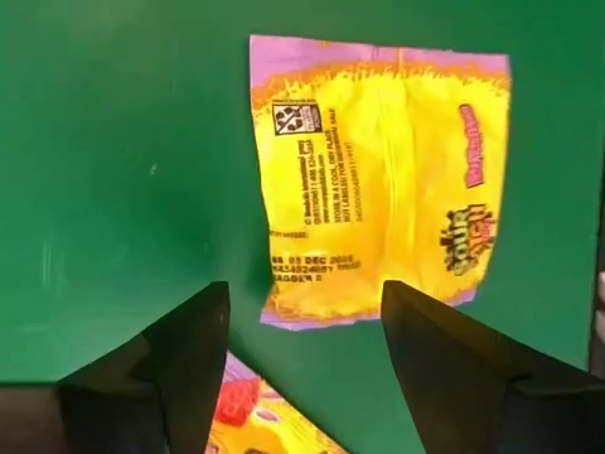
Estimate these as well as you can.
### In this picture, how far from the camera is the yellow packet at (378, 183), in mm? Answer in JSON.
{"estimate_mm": 118}

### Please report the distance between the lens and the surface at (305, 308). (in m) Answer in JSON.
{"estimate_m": 0.12}

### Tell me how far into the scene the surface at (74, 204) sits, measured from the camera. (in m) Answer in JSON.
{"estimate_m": 0.10}

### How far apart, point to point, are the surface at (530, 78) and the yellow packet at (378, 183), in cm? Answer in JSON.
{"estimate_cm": 7}

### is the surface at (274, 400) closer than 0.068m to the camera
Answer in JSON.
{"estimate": false}

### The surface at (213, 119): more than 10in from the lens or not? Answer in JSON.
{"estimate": false}

